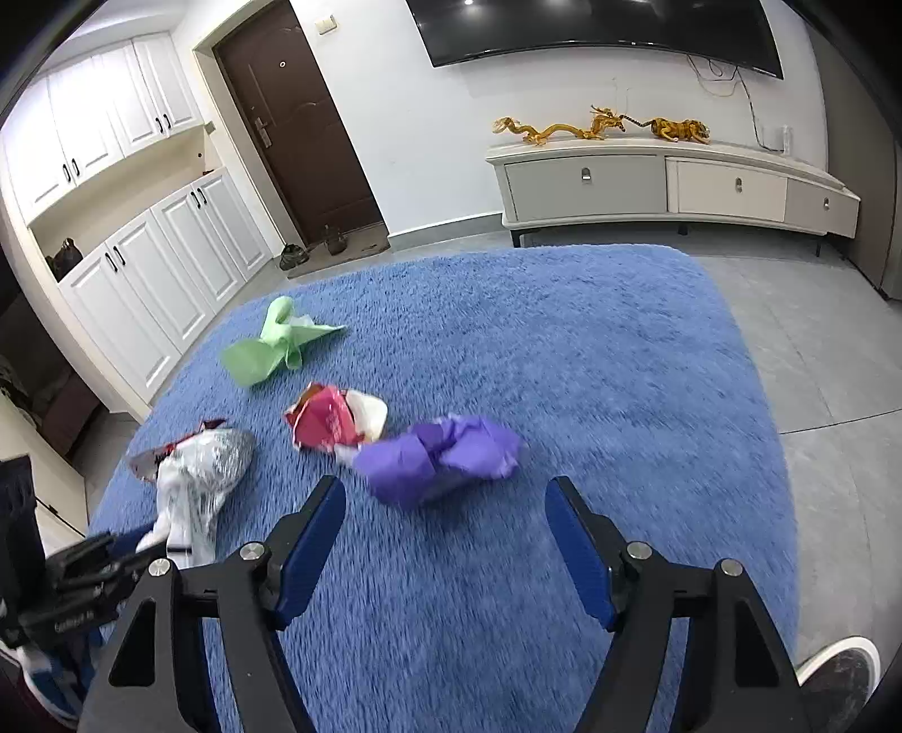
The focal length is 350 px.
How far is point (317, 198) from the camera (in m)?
2.035
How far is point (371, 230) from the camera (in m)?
2.058
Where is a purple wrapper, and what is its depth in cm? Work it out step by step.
Pixel: (440, 457)
Opposite edges: (365, 479), (519, 436)
Size in pixels = sqrt((519 - 365)^2 + (479 - 436)^2) = 160 px
Actual size ≈ 6.5 cm
Depth = focal length * actual size / size in pixels = 350 * 6.5 / 160 = 14.2 cm
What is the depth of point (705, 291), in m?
0.181
